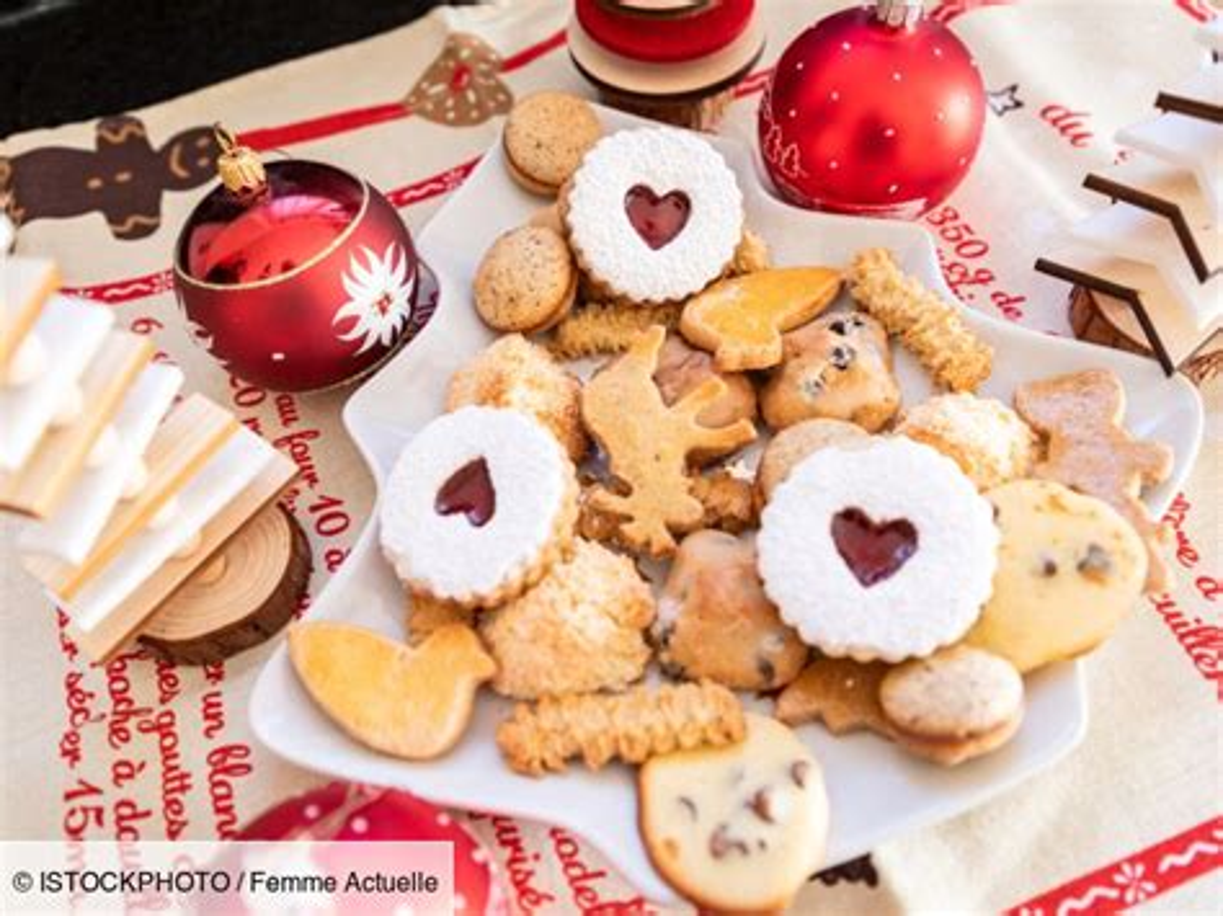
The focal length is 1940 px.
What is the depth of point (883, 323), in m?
0.55
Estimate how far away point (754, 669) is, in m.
0.49
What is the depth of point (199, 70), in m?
0.70
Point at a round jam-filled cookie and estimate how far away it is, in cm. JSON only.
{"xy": [878, 550], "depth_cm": 48.6}
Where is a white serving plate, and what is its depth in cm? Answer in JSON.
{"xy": [607, 793], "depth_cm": 48.0}
